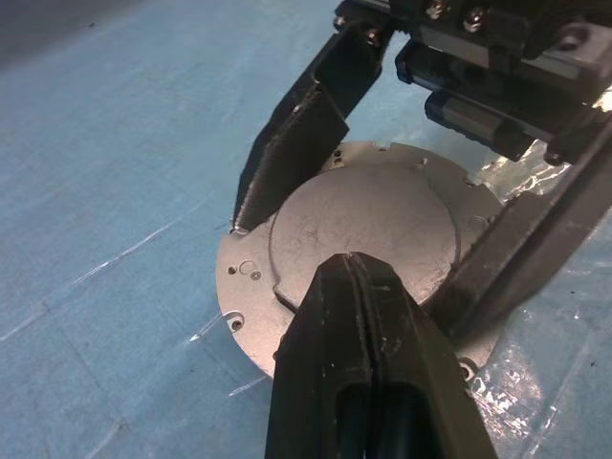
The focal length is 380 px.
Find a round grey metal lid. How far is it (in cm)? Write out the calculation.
Position in the image: (398, 205)
Endpoints: (235, 338), (455, 165)
Apparent size = √((455 - 235)² + (338 - 165)²) = 280 px
Actual size ≈ 9.1 cm
Depth = focal length · actual size / apparent size = 380 · 9.1 / 280 = 12.3 cm
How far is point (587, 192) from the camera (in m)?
0.077
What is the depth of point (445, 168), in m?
0.127
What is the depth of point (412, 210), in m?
0.115
